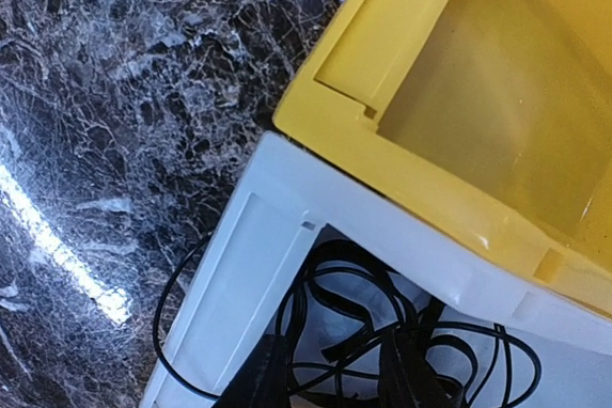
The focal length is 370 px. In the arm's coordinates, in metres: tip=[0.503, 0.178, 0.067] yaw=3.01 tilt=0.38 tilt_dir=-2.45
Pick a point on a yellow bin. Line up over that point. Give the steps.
Yellow bin: at (492, 78)
Where the gripper would land: (307, 288)
Gap right in the image ≈ 0.080 m
Gap up in the image ≈ 0.078 m
Image right, in the arm's axes = (cos(yaw), sin(yaw)) = (cos(3.01), sin(3.01)) = (-0.991, 0.131)
Image up, in the arm's axes = (-sin(yaw), cos(yaw)) = (-0.131, -0.991)
Move = gap right × image right + gap up × image up = 0.080 × (-0.991, 0.131) + 0.078 × (-0.131, -0.991) = (-0.089, -0.067) m
New position = tip + move = (0.503, 0.178) + (-0.089, -0.067) = (0.414, 0.111) m
Distance to move = √((-0.089)² + (-0.067)²) = 0.111 m
Lined up to begin with (within 0.02 m)? 0.111 ≥ 0.02, so no
